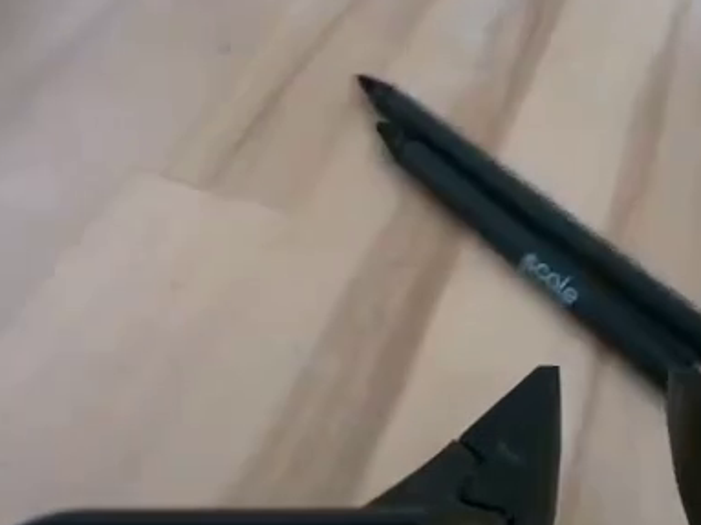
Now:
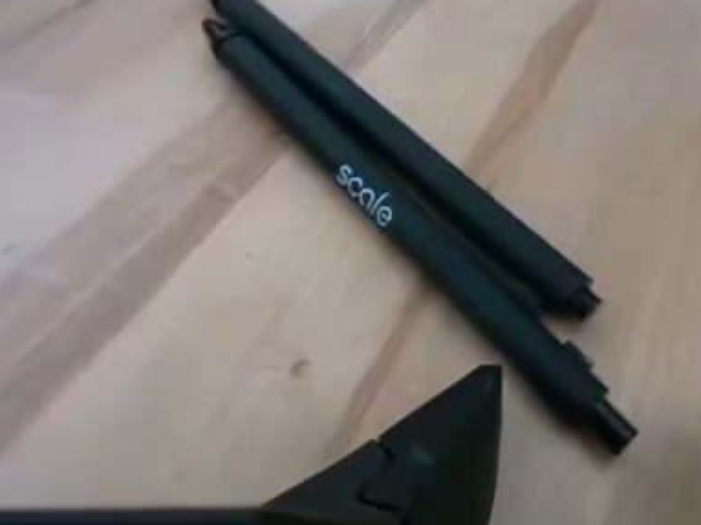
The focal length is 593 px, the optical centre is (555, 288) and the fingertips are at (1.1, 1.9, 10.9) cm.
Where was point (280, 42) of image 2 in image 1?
[447, 143]
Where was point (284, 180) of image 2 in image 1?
[471, 265]
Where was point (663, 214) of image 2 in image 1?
out of view
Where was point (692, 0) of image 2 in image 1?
out of view
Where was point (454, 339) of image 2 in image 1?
[635, 393]
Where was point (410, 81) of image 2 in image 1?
[546, 157]
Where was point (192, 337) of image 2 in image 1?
[446, 409]
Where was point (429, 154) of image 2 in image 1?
[586, 235]
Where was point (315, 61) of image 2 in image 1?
[476, 154]
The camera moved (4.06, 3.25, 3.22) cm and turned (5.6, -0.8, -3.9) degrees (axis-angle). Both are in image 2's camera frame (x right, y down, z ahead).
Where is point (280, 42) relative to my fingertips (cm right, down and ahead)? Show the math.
In image 1: (447, 143)
Lens distortion: small
Without the rotation = (447, 143) rotated by (-5.6, 0.8, 3.9) degrees = (465, 197)
Disparity in x = 465 - 280 = 185 px
Pixels from centre = 465 - 555 = -90 px
Depth = (focal length × move right - pixels from centre × move ahead) / disparity = (593 × 4.06 - (-90) × 3.22) / 185 = (2407.58 - (-289.8)) / 185 = 2697.38 / 185 = 14.6 cm
Right of the camera = (x - centre x) × depth / focal length = (280 - 555) × 14.6 / 593 = -6.8 cm
Down from the camera = (y - centre y) × depth / focal length = (42 - 288) × 14.6 / 593 = -6.1 cm
Offset = (right, down, depth) - fingertips = (-6.8, -6.1, 14.6) - (1.1, 1.9, 10.9) = (-7.9, -8.0, 3.7) cm
Between the fingers? no
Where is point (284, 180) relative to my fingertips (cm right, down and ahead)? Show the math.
In image 1: (471, 265)
Lens distortion: small
Without the rotation = (471, 265) rotated by (-5.6, 0.8, 3.9) degrees = (479, 318)
Disparity in x = 479 - 284 = 195 px
Pixels from centre = 479 - 555 = -76 px
Depth = (focal length × move right - pixels from centre × move ahead) / disparity = (593 × 4.06 - (-76) × 3.22) / 195 = (2407.58 - (-244.72)) / 195 = 2652.3 / 195 = 13.6 cm
Right of the camera = (x - centre x) × depth / focal length = (284 - 555) × 13.6 / 593 = -6.2 cm
Down from the camera = (y - centre y) × depth / focal length = (180 - 288) × 13.6 / 593 = -2.5 cm
Offset = (right, down, depth) - fingertips = (-6.2, -2.5, 13.6) - (1.1, 1.9, 10.9) = (-7.3, -4.4, 2.7) cm
Between the fingers? no
